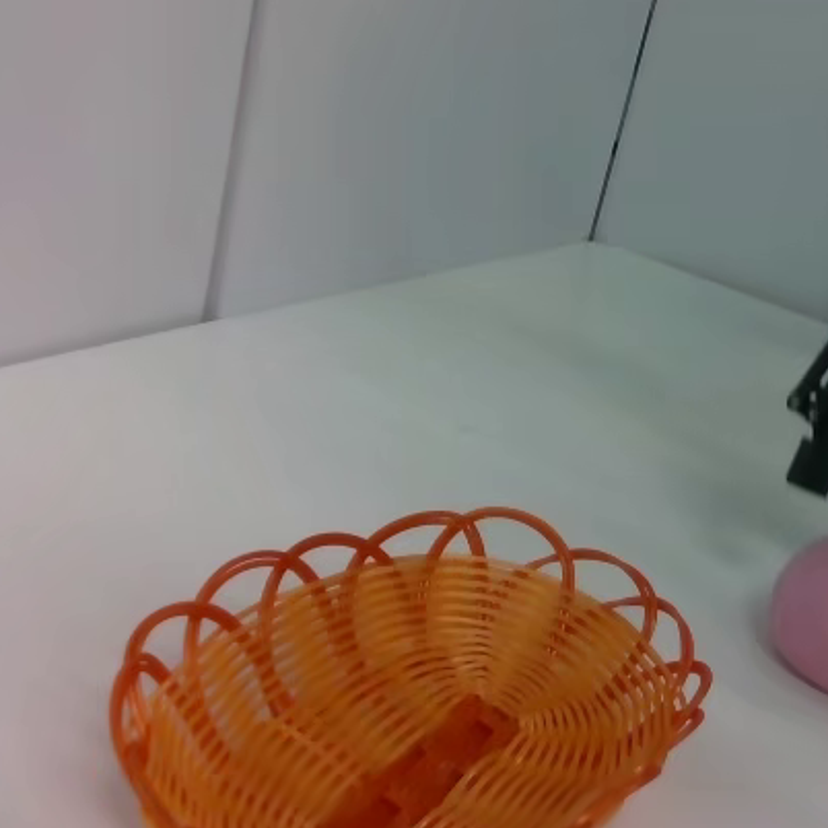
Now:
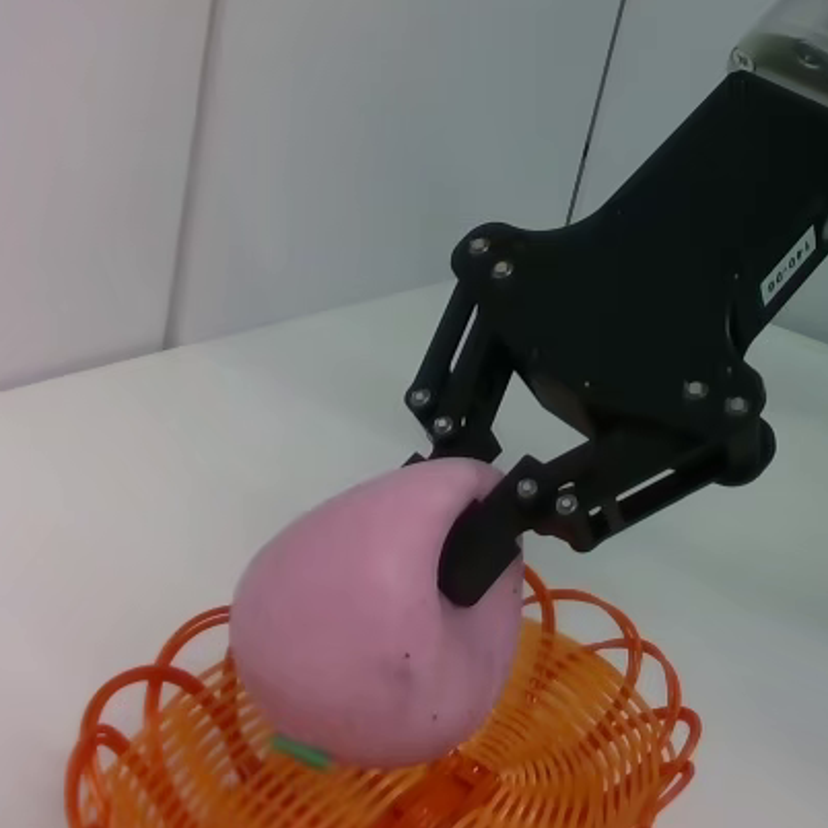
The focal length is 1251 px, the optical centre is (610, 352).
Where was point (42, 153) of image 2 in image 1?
[92, 126]
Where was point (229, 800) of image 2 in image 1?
[262, 732]
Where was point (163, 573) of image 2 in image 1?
[202, 528]
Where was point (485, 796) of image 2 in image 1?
[504, 739]
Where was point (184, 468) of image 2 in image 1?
[222, 432]
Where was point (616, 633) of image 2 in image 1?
[633, 591]
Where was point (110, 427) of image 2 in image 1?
[152, 391]
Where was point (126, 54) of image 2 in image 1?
[174, 32]
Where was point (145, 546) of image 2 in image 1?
[184, 502]
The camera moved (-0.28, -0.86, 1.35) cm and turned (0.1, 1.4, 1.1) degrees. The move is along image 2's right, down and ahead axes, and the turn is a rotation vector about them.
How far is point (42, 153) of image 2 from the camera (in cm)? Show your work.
Same point in image 1: (92, 126)
Lens distortion: small
Without the rotation = (92, 126) rotated by (-0.1, -1.4, -1.1) degrees = (52, 136)
Shift in y = 136 - 153 = -17 px
Pixels from centre = 136 - 352 = -216 px
Depth = (focal length * move down - pixels from centre * move ahead) / shift = (1251 * (-0.86) - (-216) * 1.35) / (-17) = (-1075.86 - (-291.6)) / (-17) = -784.26 / (-17) = 46.1 cm
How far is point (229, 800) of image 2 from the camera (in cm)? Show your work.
Same point in image 1: (262, 732)
Lens distortion: small
Without the rotation = (262, 732) rotated by (-0.1, -1.4, -1.1) degrees = (236, 744)
Shift in y = 744 - 800 = -56 px
Pixels from centre = 744 - 352 = 392 px
Depth = (focal length * move down - pixels from centre * move ahead) / shift = (1251 * (-0.86) - 392 * 1.35) / (-56) = (-1075.86 - 529.2) / (-56) = -1605.06 / (-56) = 28.7 cm
